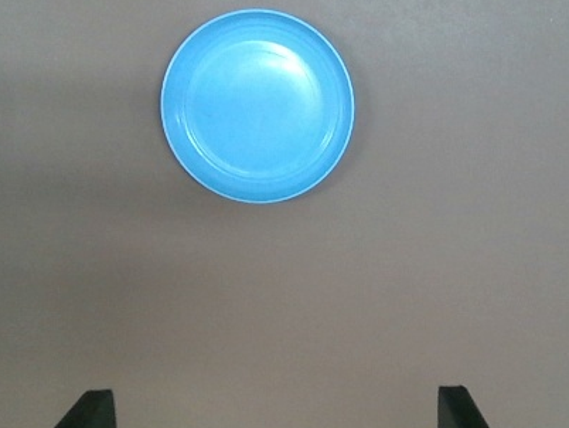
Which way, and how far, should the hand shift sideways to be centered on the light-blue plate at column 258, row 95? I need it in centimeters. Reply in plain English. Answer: Just about 4.3 centimeters left.
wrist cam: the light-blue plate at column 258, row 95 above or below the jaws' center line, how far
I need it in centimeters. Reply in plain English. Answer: A correction of 11.6 centimeters up.
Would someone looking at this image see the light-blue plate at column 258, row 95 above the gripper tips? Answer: Yes.
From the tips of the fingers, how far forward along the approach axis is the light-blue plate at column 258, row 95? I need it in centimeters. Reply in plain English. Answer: Something like 42.2 centimeters.
